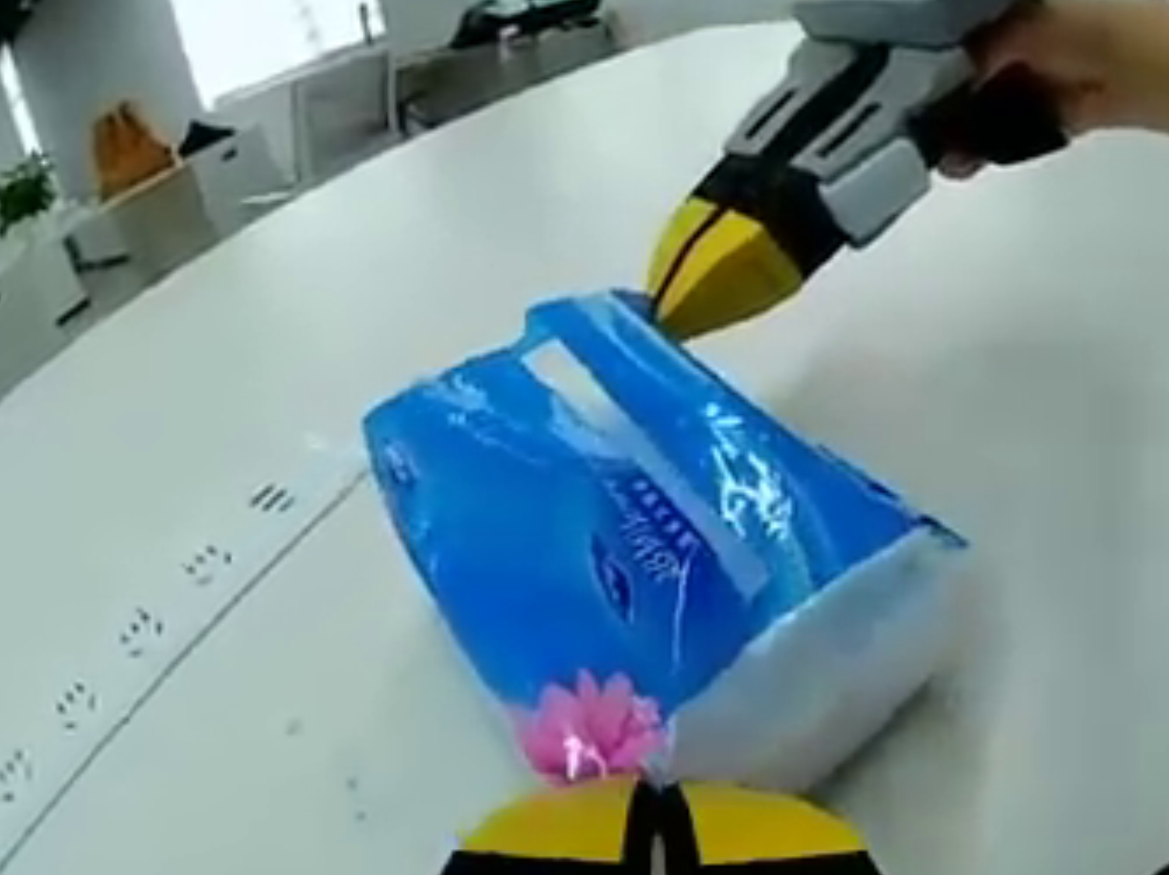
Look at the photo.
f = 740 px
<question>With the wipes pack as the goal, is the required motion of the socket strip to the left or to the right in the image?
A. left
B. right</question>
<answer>B</answer>
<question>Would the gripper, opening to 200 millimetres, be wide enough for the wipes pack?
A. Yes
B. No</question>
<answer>A</answer>
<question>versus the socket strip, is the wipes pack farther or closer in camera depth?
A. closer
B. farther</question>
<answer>A</answer>
